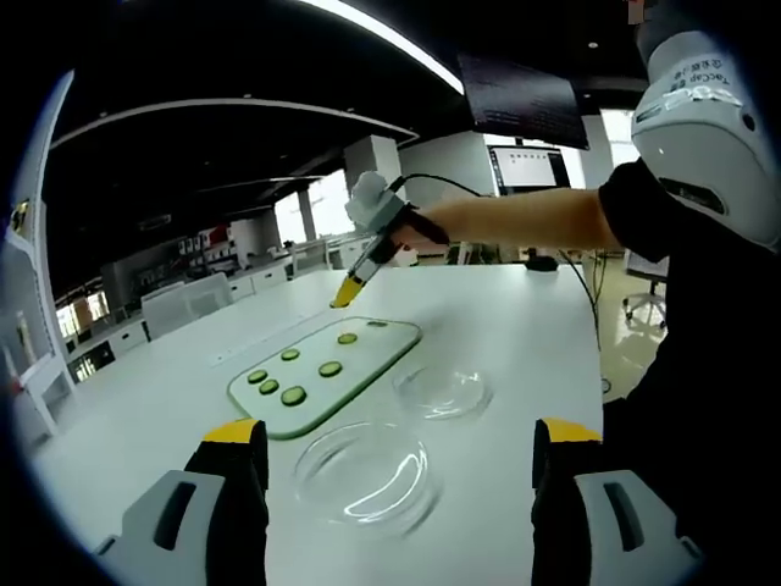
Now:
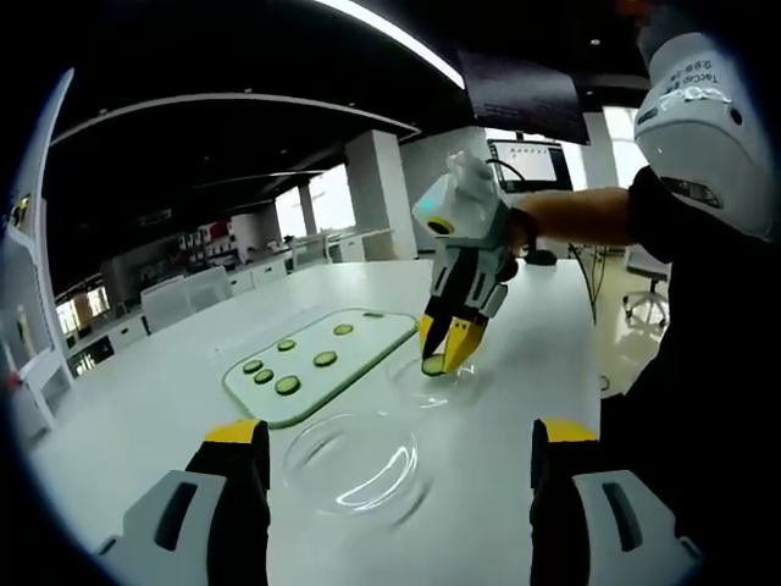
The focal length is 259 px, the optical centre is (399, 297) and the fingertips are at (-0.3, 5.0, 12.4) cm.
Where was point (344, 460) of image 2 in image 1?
[352, 471]
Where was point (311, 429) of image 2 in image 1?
[320, 440]
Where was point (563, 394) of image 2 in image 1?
[566, 399]
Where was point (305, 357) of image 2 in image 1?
[310, 366]
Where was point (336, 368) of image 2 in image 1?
[341, 378]
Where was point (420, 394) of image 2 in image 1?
[426, 405]
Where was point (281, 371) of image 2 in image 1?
[286, 382]
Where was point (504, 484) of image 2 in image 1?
[508, 494]
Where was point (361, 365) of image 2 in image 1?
[367, 375]
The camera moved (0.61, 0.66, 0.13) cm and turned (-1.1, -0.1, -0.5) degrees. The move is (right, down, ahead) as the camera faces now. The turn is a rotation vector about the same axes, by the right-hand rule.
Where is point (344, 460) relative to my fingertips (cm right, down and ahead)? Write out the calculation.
In image 1: (352, 471)
Lens distortion: too large to triangulate
Depth ≈ 18.0 cm
Right of the camera ≈ -4.5 cm
Down from the camera ≈ 13.5 cm
Offset = (right, down, depth) - fingertips = (-4.5, 13.5, 18.0) - (-0.3, 5.0, 12.4) = (-4.2, 8.5, 5.6) cm
Would the fingertips close on that exact spot? no
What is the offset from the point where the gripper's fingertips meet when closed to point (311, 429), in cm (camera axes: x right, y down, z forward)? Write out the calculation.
In image 1: (320, 440)
Lens distortion: too large to triangulate
Depth ≈ 21.9 cm
Right of the camera ≈ -8.5 cm
Down from the camera ≈ 12.8 cm
Offset = (right, down, depth) - fingertips = (-8.5, 12.8, 21.9) - (-0.3, 5.0, 12.4) = (-8.2, 7.8, 9.5) cm
Would the fingertips close on that exact spot? no
